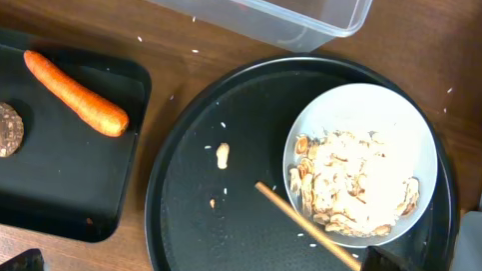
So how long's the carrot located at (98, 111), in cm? 12.9 centimetres.
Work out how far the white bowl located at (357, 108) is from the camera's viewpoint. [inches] 15.1 inches.
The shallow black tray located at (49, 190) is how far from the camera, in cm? 35.4 centimetres.
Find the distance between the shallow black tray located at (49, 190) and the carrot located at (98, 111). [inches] 4.2 inches.
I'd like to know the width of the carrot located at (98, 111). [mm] 26 millimetres.
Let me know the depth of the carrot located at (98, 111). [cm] 33.2 centimetres.
